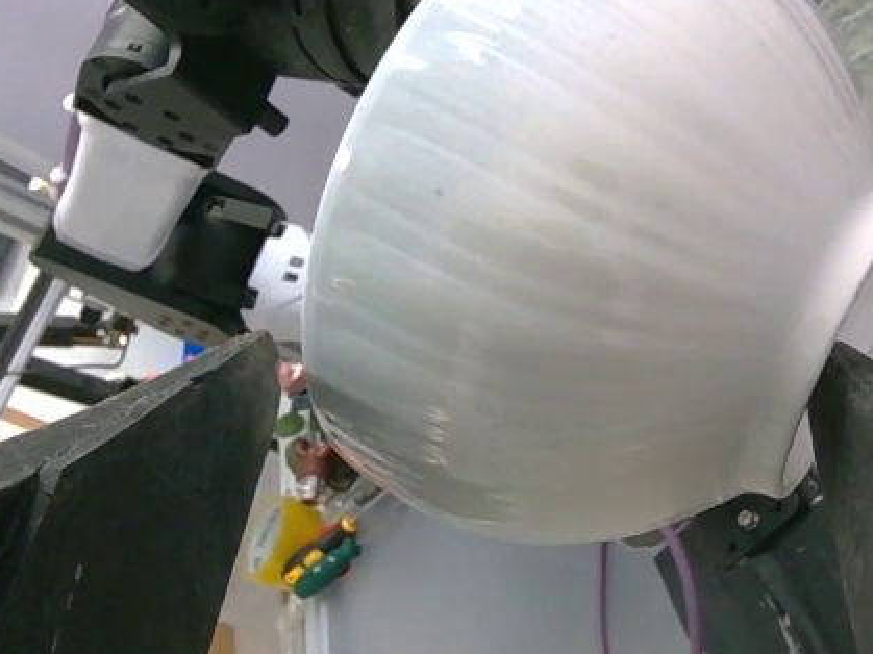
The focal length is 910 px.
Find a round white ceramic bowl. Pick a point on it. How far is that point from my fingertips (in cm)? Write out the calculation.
Where the fingertips would meet: at (537, 355), depth ≈ 14.9 cm
Round white ceramic bowl: at (613, 236), depth ≈ 11.7 cm
Forward = object depth − fingertip depth = 11.7 − 14.9 = -3.2 cm
Right of the fingertips ≈ 1.1 cm
Down from the fingertips ≈ -1.9 cm
Total distance = √(forward² + right² + down²) = √((-3.2)² + 1.1² + (-1.9)²) = 3.9 cm
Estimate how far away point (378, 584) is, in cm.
85.5
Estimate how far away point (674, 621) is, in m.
0.579
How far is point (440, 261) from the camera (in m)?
0.118
